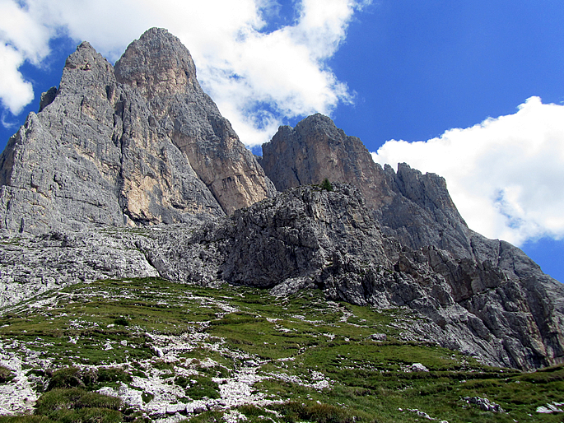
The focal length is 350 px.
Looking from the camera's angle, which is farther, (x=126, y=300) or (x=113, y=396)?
(x=126, y=300)

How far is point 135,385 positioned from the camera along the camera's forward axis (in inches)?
864

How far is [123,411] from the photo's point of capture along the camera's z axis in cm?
1758

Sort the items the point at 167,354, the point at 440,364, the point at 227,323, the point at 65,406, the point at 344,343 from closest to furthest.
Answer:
the point at 65,406 → the point at 167,354 → the point at 440,364 → the point at 344,343 → the point at 227,323

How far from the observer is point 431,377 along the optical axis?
35236mm

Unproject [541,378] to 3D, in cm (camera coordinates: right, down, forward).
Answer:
(2121, 1380, 2983)

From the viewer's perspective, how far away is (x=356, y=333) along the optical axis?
61.8m

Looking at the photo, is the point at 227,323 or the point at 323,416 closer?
the point at 323,416

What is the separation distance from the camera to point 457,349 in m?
64.8

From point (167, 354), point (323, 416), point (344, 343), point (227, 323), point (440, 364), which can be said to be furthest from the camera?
point (227, 323)

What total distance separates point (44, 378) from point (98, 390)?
384cm

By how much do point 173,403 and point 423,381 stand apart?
79.9ft

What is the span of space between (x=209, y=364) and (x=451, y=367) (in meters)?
27.6

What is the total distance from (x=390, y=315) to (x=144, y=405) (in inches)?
2760

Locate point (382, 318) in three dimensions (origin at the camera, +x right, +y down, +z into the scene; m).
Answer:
(21.85, 23.47, 78.07)

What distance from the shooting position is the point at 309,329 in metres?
62.8

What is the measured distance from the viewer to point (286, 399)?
23.4 m

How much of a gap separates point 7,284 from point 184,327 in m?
54.3

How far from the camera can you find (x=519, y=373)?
35.9 metres

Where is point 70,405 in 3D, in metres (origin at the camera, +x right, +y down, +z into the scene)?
(-10.65, 9.77, 17.08)

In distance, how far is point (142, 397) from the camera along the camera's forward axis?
20.2 m

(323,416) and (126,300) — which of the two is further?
(126,300)

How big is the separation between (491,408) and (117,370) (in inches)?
1007
